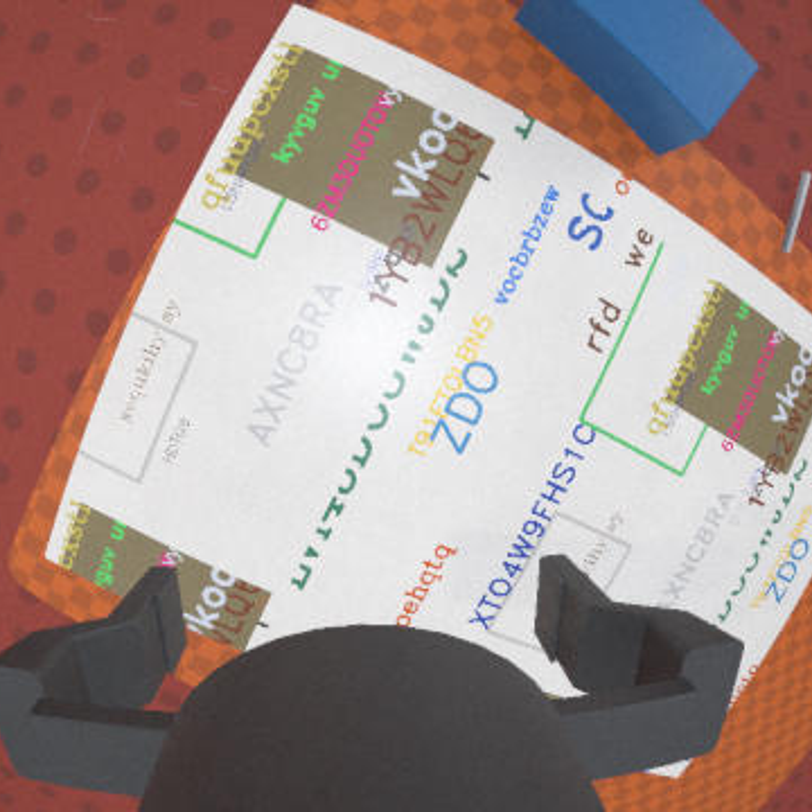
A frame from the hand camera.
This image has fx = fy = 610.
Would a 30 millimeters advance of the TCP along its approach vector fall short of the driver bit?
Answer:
Yes.
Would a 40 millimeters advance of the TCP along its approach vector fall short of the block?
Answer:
No.
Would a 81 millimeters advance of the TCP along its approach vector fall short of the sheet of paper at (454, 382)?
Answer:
No.
